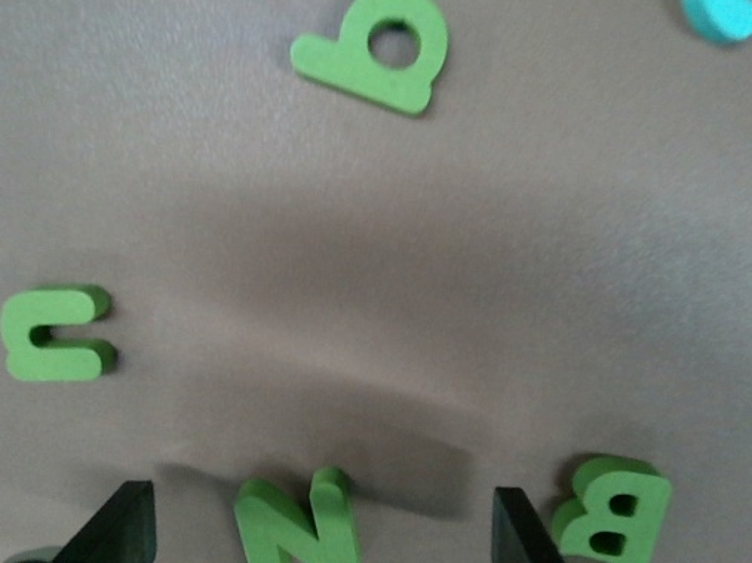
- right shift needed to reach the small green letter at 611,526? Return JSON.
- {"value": true}
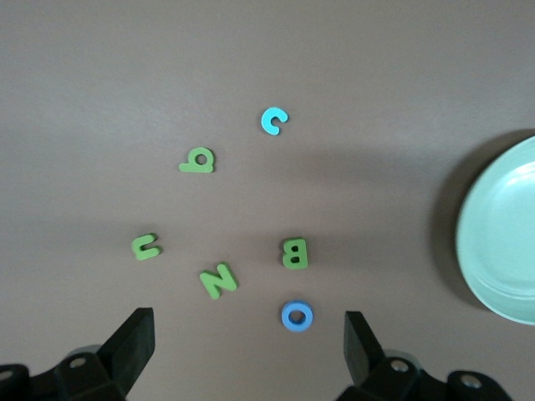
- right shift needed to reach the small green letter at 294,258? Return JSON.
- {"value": true}
